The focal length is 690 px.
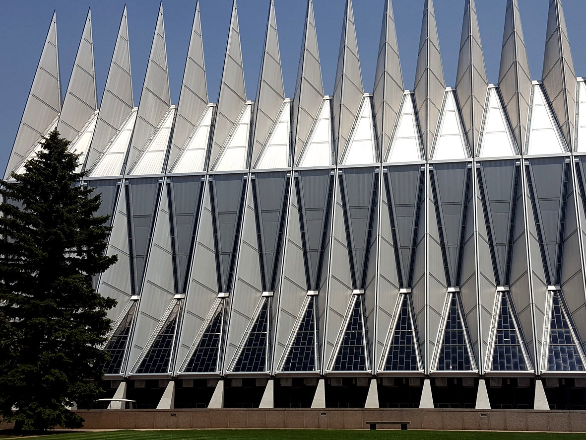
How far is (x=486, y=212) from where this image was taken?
45.9 meters

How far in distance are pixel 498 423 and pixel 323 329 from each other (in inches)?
628

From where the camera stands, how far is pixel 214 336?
46.7m

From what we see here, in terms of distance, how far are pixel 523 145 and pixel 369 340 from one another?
16.9m

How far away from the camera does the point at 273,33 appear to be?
54.0m

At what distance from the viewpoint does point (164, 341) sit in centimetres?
4696

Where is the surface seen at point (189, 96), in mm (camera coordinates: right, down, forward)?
(-8019, -9766, 55604)

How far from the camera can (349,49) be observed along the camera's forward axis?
5254cm

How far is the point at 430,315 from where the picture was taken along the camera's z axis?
4311cm

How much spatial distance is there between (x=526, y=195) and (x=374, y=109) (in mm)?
14233

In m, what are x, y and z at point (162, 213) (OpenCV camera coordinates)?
(-9.20, -0.47, 51.14)

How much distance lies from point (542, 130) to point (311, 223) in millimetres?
17666

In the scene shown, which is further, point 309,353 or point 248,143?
point 248,143

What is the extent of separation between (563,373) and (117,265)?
31.2m

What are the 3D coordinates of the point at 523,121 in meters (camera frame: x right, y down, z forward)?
(16.13, -6.88, 46.95)

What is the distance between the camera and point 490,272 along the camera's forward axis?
44611 mm

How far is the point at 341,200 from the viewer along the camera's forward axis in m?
48.6

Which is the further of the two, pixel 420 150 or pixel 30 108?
pixel 30 108

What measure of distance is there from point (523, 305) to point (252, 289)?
18099mm

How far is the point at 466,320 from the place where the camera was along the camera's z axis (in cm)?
4322
